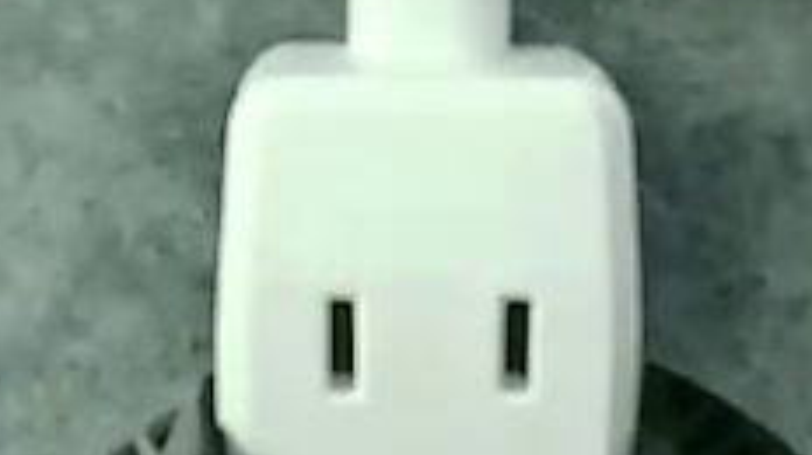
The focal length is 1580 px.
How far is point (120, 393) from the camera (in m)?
0.128
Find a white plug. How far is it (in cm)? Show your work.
Position in the image: (428, 285)
Edges: (218, 343), (638, 343)
Apparent span = 638 − 218 = 420 px
True span ≈ 2.9 cm
Depth = focal length × true span / apparent span = 1580 × 2.9 / 420 = 10.9 cm
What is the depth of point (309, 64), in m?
0.109
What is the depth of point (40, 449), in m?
0.128
